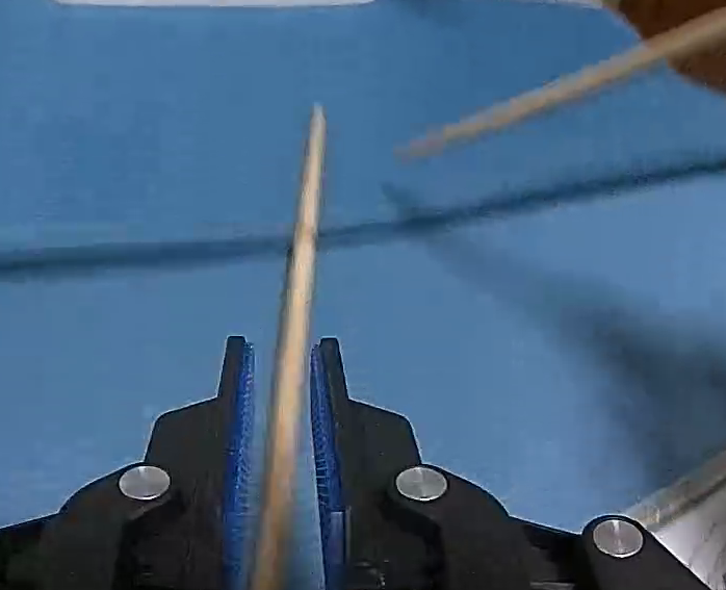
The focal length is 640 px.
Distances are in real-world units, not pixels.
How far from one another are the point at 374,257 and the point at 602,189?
14.6 centimetres

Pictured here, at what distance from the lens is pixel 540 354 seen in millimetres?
244

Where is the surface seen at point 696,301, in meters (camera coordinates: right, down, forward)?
(0.167, 0.009, 0.291)

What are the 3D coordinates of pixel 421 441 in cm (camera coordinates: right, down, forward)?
(2.0, 4.9, 20.8)

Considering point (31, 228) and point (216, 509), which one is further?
point (31, 228)

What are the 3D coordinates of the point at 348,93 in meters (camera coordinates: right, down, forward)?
(-0.006, -0.095, 0.293)

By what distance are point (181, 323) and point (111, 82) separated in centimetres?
12.0

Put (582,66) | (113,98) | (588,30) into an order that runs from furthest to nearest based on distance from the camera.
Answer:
(588,30), (582,66), (113,98)

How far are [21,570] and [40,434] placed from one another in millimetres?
117

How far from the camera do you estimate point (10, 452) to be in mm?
164

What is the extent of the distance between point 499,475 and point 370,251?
3.86 inches

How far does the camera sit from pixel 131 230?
0.212 m

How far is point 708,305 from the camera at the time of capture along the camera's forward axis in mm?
292

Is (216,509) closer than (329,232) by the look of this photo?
Yes

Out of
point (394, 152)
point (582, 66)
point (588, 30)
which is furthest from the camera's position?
point (588, 30)

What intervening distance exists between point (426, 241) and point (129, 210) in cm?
11.8

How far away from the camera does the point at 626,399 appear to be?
0.798 ft

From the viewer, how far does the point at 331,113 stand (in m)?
0.280

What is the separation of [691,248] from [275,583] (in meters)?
0.268

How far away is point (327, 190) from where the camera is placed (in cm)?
24.9

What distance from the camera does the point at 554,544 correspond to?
80mm

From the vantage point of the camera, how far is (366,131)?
10.96 inches

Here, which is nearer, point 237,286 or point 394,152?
point 237,286
